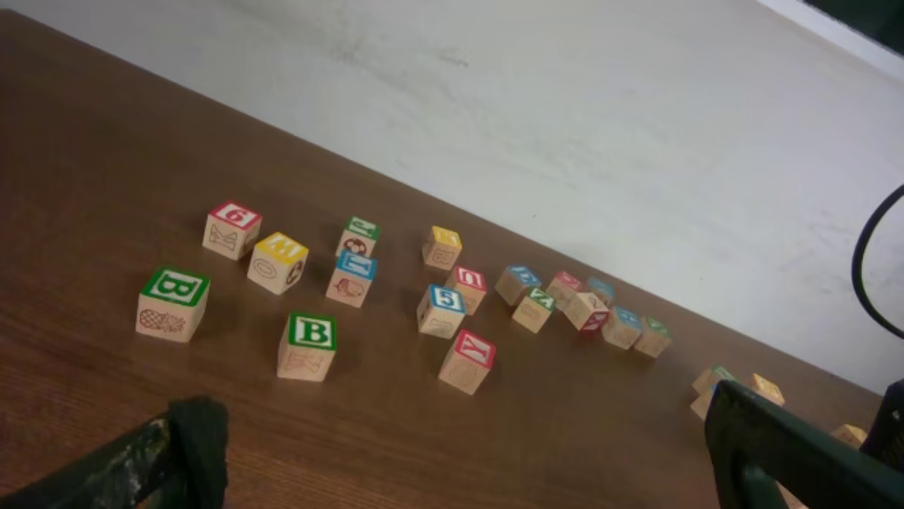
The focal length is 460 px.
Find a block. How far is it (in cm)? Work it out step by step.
Pixel: (174, 294)
Edge pixels: (164, 338), (179, 271)
Span in pixels = sqrt((179 - 164)^2 + (338 - 271)^2) = 69 px
Actual span ≈ 4.1 cm
Depth = focal length * actual span / span in pixels = 460 * 4.1 / 69 = 27.3 cm
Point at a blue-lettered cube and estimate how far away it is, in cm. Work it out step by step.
Pixel: (356, 267)
Edge pixels: (344, 301), (360, 256)
Span in pixels = sqrt((360 - 344)^2 + (301 - 256)^2) = 48 px
Actual span ≈ 3.8 cm
Depth = focal length * actual span / span in pixels = 460 * 3.8 / 48 = 36.4 cm
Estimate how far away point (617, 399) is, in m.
0.426
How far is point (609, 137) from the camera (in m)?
0.570
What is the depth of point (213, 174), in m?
0.443
